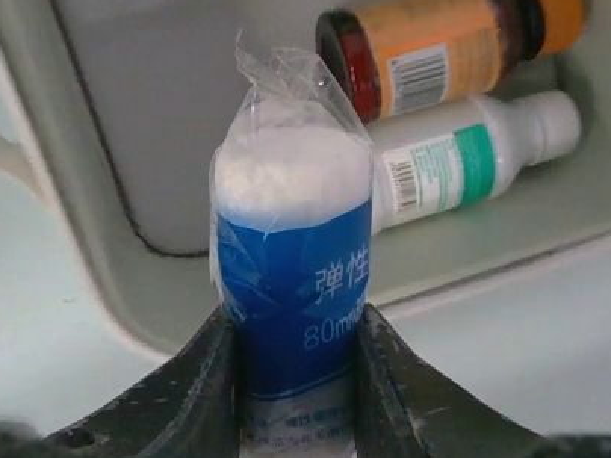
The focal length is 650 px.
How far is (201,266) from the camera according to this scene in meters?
0.285

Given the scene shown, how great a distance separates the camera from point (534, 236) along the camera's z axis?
9.91 inches

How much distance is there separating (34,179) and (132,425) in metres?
0.151

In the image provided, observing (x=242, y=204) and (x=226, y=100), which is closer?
(x=242, y=204)

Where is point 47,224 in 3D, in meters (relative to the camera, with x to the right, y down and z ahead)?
(-0.110, -0.002, 0.277)

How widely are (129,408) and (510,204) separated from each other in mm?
222

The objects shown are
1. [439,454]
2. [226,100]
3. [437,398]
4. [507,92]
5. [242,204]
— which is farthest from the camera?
[507,92]

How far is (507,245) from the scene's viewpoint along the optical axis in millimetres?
251

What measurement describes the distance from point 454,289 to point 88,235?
5.18 inches

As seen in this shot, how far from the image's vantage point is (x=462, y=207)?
0.281 metres

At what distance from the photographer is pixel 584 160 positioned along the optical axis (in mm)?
283

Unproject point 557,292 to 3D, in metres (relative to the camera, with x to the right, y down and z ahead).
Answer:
(0.141, 0.036, 0.365)

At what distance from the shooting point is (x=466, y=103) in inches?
10.32

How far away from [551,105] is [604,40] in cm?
3.2

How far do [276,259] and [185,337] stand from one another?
123mm

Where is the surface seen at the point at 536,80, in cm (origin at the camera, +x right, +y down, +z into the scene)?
(10.5, -6.7, 29.7)

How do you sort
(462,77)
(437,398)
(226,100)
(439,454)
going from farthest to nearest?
(226,100) → (462,77) → (437,398) → (439,454)

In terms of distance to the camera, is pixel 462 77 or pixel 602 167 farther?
pixel 602 167

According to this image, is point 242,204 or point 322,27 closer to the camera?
point 242,204

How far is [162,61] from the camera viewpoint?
254 millimetres

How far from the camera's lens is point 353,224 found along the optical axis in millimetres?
119

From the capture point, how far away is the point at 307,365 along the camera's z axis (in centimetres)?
12.7

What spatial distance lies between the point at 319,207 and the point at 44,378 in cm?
24.0
